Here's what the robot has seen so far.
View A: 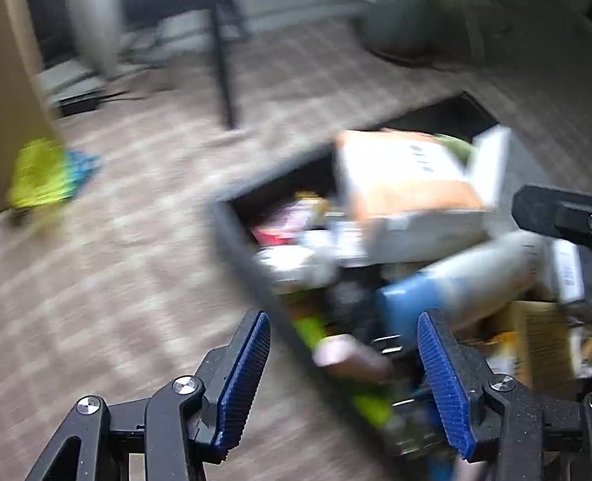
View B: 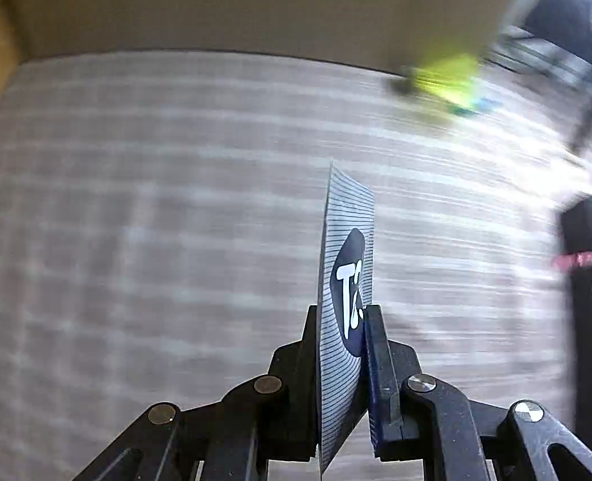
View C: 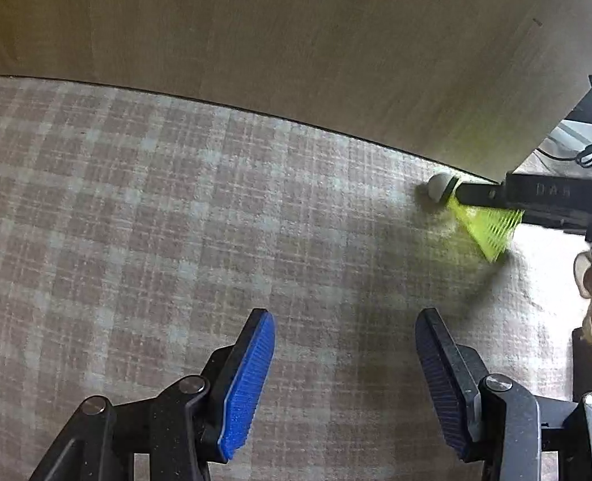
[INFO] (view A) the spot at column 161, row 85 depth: 35.3 cm.
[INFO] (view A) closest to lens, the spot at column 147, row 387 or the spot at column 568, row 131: The spot at column 147, row 387.
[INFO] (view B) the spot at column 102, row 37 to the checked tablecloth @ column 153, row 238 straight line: 24.5 cm.
